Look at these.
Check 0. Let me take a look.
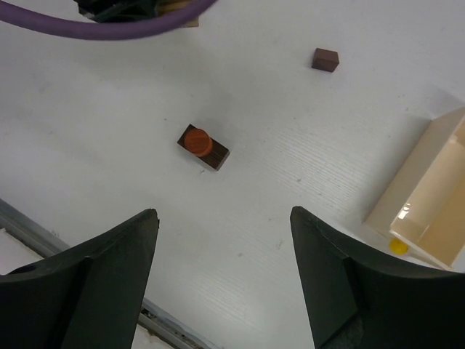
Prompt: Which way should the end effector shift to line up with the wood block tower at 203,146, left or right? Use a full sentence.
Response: Relative to the end effector, the wood block tower at 203,146 falls on the left.

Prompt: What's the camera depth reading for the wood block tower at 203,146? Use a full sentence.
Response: From the viewpoint of this photo, the wood block tower at 203,146 is 0.325 m away.

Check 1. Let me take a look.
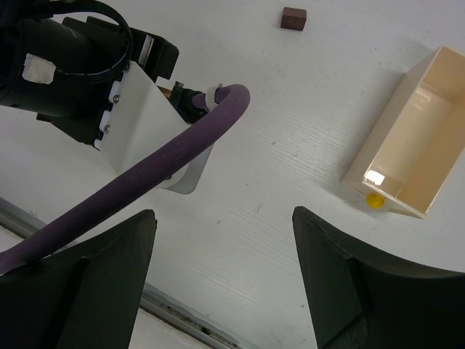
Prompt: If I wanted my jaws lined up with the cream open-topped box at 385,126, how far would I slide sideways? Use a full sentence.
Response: With respect to the gripper tips, the lateral displacement of the cream open-topped box at 385,126 is 0.175 m right.

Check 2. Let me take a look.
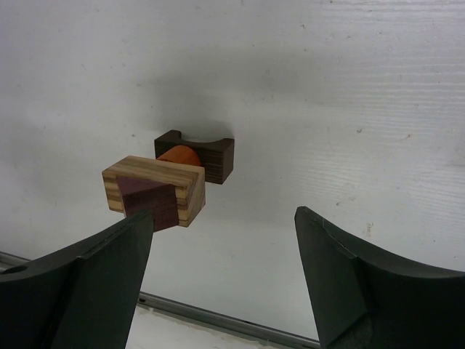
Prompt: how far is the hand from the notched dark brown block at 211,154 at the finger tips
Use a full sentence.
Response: The distance separating the notched dark brown block at 211,154 from the fingertips is 0.078 m.

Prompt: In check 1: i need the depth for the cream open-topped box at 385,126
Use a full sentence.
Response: The distance from the camera to the cream open-topped box at 385,126 is 0.318 m.

